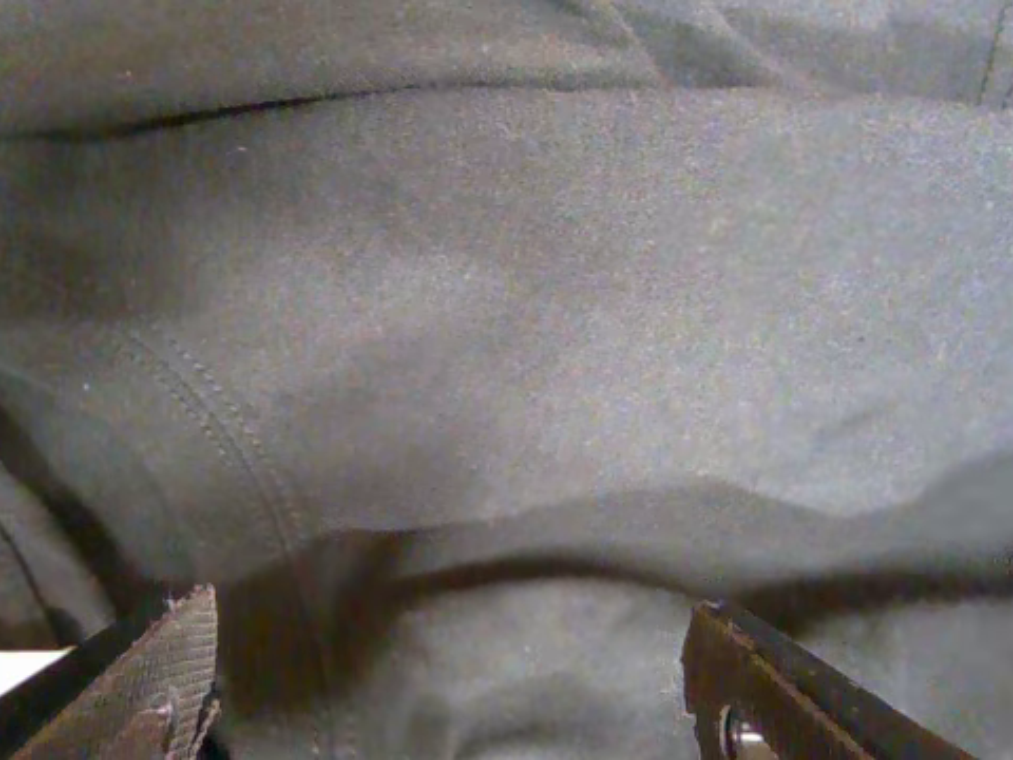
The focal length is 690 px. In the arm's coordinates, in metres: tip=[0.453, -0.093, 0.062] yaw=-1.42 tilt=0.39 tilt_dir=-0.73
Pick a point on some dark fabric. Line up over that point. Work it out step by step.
Dark fabric: at (484, 326)
Going straight down, the gripper lands at: (362, 463)
Offset right in the image ≈ 0.029 m
Offset up in the image ≈ 0.031 m
Image right, in the arm's axes = (cos(yaw), sin(yaw)) = (cos(-1.42), sin(-1.42)) = (0.150, -0.989)
Image up, in the arm's axes = (-sin(yaw), cos(yaw)) = (0.989, 0.150)
Move = offset right × image right + offset up × image up = 0.029 × (0.150, -0.989) + 0.031 × (0.989, 0.150) = (0.035, -0.024) m
Target = tip + move = (0.453, -0.093) + (0.035, -0.024) = (0.488, -0.117) m
Length of the move = √(0.035² + (-0.024)²) = 0.042 m
Lined up before the move (within 0.02 m)? 0.042 ≥ 0.02, so no
